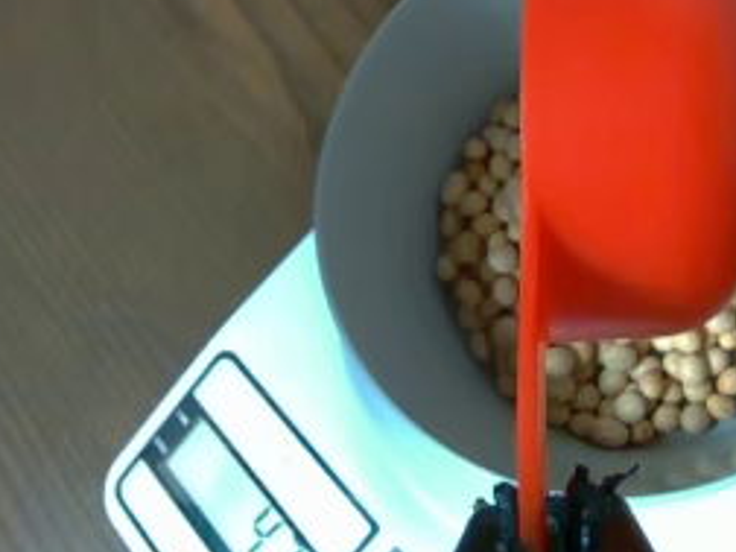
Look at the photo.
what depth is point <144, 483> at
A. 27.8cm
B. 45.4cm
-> A. 27.8cm
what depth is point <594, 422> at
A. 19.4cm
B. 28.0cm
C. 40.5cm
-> A. 19.4cm
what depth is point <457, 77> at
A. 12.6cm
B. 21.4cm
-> B. 21.4cm
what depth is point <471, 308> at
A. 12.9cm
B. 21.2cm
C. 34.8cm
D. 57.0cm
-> B. 21.2cm
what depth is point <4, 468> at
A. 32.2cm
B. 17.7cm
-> A. 32.2cm
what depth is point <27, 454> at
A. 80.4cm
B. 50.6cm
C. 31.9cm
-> C. 31.9cm
